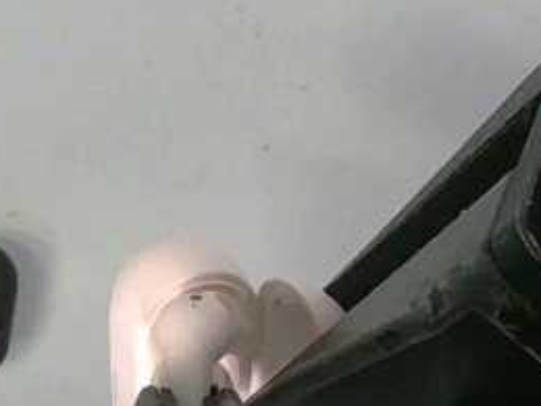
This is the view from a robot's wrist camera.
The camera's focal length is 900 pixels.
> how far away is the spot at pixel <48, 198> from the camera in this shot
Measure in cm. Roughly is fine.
Roughly 38 cm
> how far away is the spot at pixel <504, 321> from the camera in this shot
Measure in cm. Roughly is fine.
Roughly 10 cm
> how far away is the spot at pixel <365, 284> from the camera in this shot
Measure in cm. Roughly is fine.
Roughly 16 cm
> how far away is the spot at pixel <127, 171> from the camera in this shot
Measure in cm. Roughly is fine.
Roughly 39 cm
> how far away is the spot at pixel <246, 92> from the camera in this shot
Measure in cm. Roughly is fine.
Roughly 41 cm
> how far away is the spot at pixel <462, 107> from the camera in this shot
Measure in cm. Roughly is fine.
Roughly 50 cm
